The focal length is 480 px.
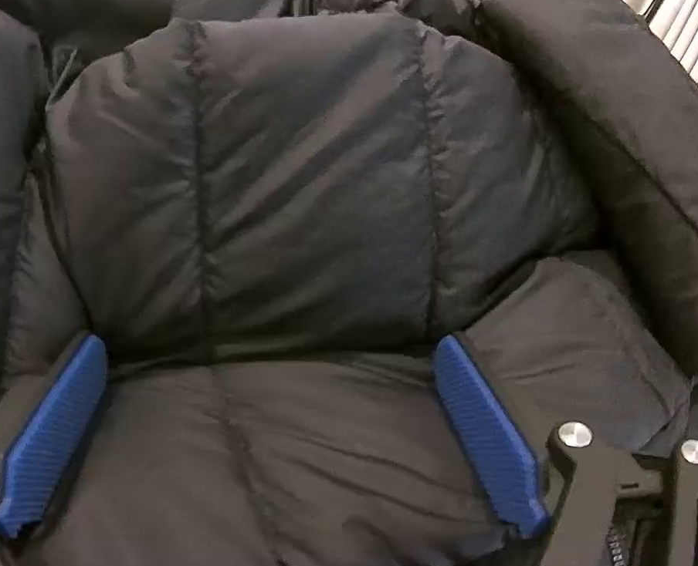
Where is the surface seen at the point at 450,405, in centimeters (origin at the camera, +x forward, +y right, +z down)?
(10.8, 2.4, 2.9)

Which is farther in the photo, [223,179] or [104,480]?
[223,179]

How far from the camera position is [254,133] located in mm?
108

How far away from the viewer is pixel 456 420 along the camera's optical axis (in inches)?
4.08

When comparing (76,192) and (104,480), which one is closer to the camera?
(104,480)

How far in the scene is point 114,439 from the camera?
91 millimetres

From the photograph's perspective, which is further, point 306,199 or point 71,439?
point 306,199

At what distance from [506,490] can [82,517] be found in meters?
0.077

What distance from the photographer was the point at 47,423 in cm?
7.3

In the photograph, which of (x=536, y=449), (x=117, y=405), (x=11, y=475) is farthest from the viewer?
(x=117, y=405)

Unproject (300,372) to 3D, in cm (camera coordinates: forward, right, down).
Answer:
(11.3, -1.1, 2.2)

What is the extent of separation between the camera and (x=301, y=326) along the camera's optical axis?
0.385ft

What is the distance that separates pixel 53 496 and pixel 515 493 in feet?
0.275

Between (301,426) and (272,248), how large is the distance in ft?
0.138

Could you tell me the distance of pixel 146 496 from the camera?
0.081 m

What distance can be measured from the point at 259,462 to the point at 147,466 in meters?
0.023

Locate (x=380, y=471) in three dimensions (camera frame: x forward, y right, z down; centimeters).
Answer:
(9.5, 0.8, 4.0)

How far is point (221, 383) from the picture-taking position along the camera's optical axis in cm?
10.9

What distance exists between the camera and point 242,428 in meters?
0.100

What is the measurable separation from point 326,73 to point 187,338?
7.5 cm

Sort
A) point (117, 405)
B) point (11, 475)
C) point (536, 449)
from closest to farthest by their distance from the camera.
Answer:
point (11, 475)
point (536, 449)
point (117, 405)

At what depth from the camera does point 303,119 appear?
0.365 feet
